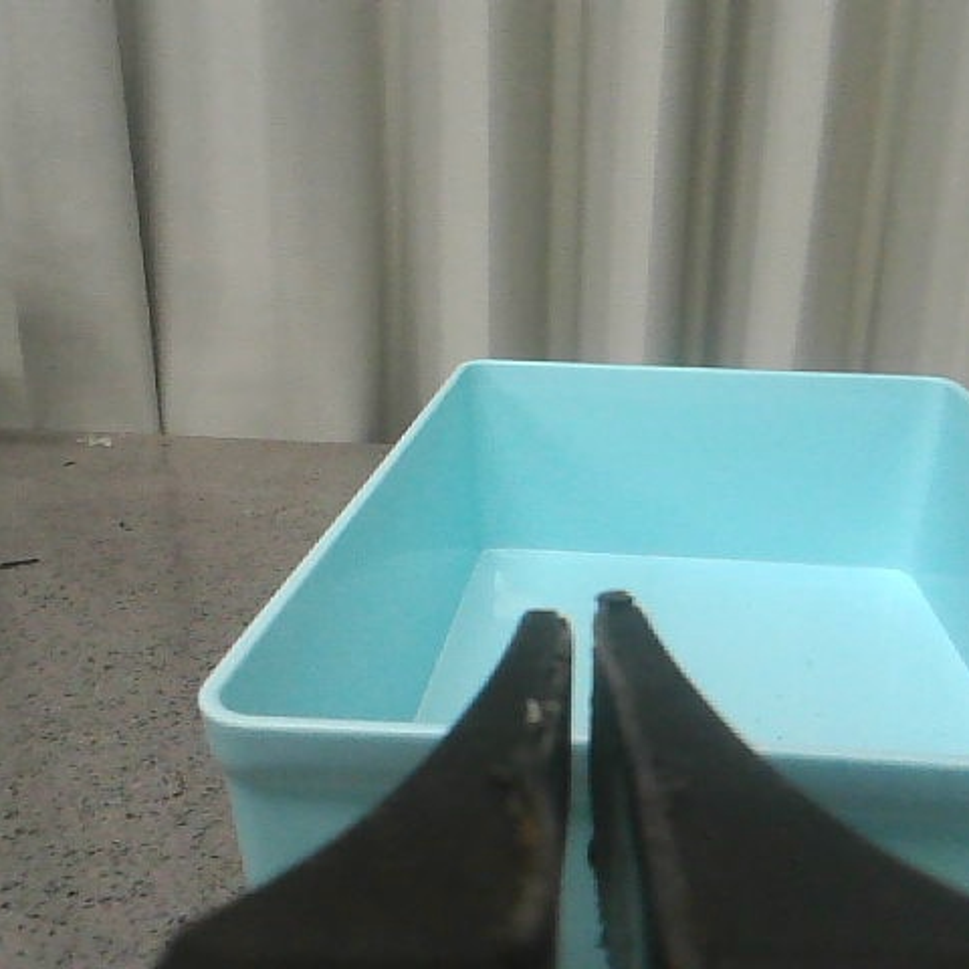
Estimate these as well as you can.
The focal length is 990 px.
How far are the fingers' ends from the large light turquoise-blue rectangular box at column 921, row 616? 14.3 inches
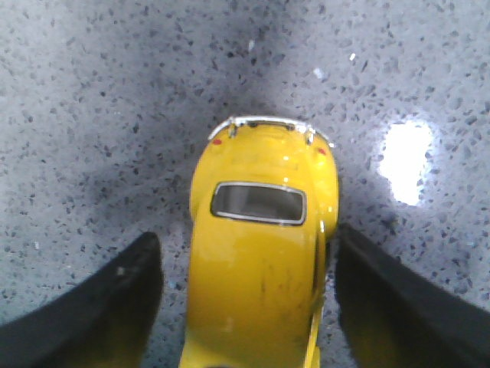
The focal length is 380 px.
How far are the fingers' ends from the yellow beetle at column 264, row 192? 1.2 inches
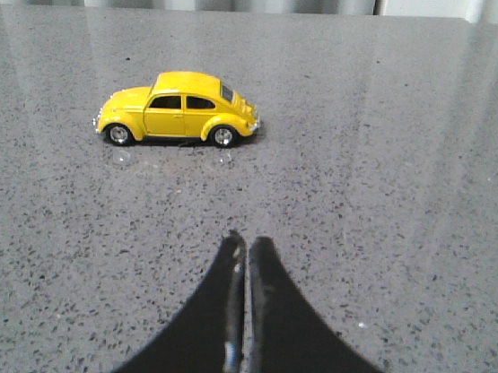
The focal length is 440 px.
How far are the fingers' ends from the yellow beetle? 7.1 inches
